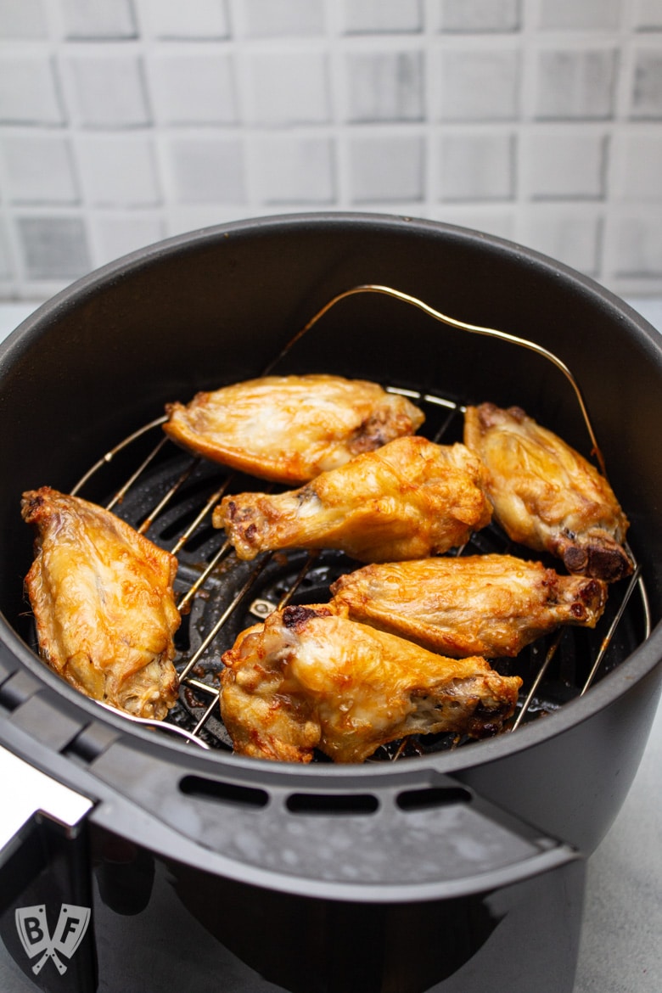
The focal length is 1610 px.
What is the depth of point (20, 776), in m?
0.38
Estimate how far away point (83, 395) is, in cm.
53.6
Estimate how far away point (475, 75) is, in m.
0.67
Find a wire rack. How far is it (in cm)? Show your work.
Location: (305, 578)
Edges: (71, 490), (647, 622)
Size in pixels = √((647 − 71)² + (622 − 490)²) = 591 px
Physical size ≈ 19.0 cm
Depth = focal length × physical size ÷ size in pixels = 1610 × 19.0 ÷ 591 = 51.8 cm
